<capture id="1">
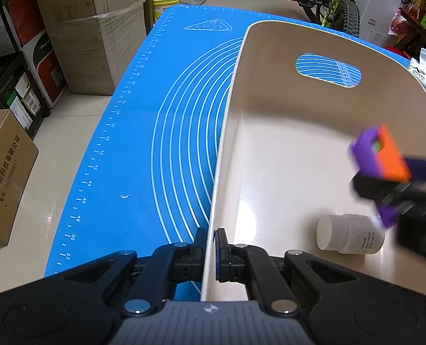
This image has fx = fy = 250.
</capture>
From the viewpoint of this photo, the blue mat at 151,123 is 27.8 cm away.
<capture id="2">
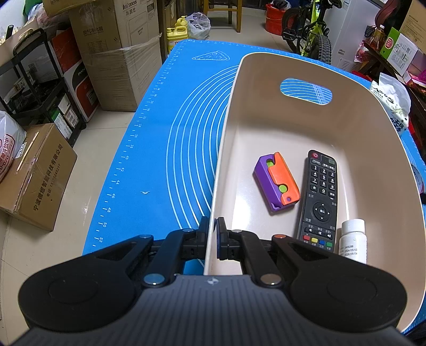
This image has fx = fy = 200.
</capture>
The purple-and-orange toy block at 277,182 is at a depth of 22.3 cm.
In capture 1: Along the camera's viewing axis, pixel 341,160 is 26.6 cm out.
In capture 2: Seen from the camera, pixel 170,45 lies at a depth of 110.7 cm.
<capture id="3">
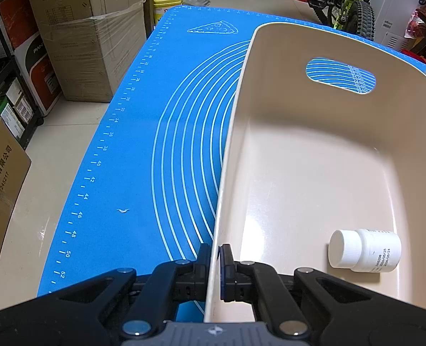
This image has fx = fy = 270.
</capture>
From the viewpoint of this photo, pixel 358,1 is 56.1 cm away.
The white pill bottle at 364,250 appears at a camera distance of 17.2 cm.
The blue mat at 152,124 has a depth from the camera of 28.6 cm.
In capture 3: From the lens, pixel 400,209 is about 23.3 cm away.
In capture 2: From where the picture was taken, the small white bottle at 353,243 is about 17.3 cm away.
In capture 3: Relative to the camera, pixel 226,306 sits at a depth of 18.4 cm.
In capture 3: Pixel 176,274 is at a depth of 9.5 cm.
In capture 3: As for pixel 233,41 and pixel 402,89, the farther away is pixel 233,41.
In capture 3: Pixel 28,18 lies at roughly 62.6 cm from the camera.
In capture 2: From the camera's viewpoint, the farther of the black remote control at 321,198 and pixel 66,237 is pixel 66,237.
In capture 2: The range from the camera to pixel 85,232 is 61.9 cm.
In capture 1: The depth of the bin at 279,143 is 27.2 cm.
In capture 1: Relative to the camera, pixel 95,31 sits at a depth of 67.1 cm.
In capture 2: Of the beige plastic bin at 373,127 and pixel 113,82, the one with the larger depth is pixel 113,82.
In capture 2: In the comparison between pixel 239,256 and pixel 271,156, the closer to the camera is pixel 239,256.
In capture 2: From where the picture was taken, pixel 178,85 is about 34.0 cm away.
